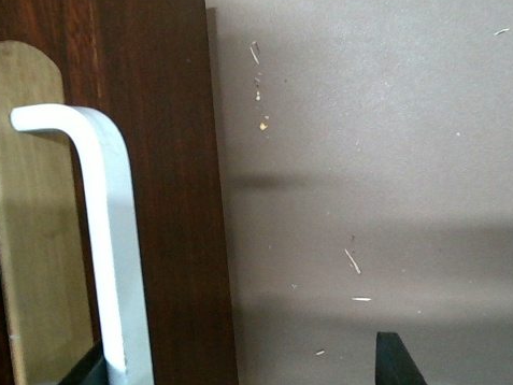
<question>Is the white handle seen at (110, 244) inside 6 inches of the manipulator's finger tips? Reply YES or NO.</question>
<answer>YES</answer>
